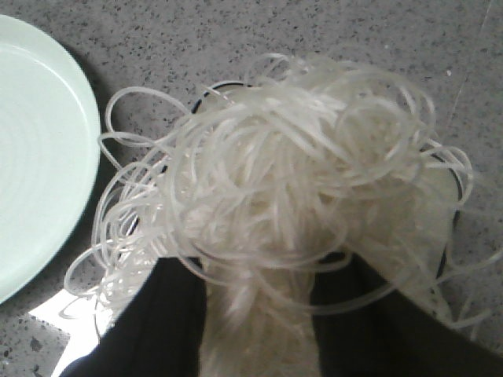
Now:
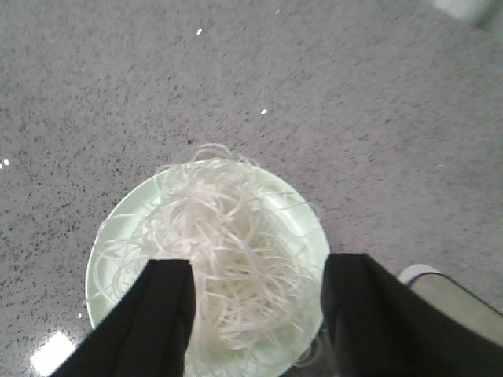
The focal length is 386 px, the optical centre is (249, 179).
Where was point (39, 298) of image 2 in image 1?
out of view
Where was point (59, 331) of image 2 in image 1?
out of view
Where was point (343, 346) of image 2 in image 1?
on the gripper
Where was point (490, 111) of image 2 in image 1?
out of view
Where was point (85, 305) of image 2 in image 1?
out of view
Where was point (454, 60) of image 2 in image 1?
out of view
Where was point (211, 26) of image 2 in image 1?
out of view
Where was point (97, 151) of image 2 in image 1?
out of view
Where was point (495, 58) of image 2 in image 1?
out of view
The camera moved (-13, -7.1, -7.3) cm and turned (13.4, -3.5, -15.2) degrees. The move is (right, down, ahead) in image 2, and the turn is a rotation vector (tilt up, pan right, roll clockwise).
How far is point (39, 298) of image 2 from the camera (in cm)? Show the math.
Match in image 1: out of view, so can't triangulate
Estimated depth: about 28.9 cm
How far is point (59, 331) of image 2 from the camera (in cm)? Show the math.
Match in image 1: out of view, so can't triangulate
Estimated depth: about 27.9 cm
